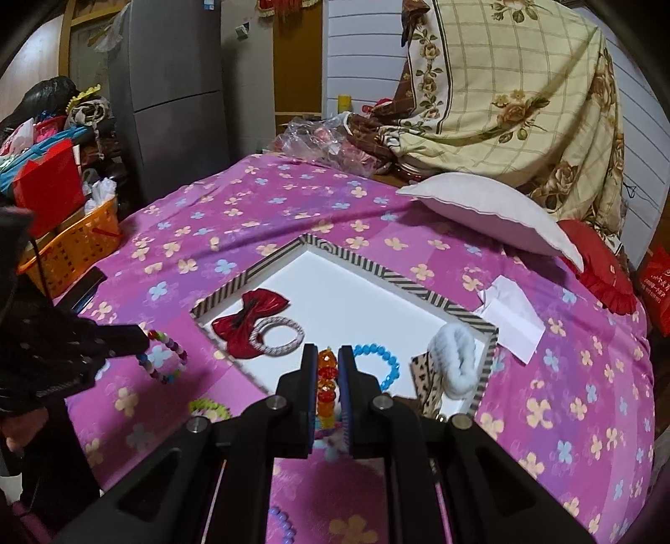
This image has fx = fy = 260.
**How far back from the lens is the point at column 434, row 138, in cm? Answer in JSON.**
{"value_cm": 73.5}

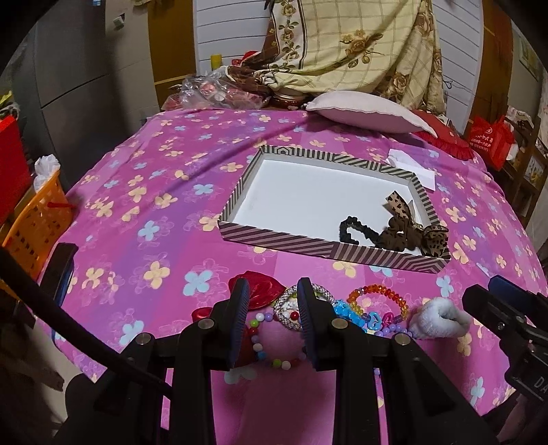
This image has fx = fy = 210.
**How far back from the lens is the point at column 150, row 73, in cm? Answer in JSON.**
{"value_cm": 95.4}

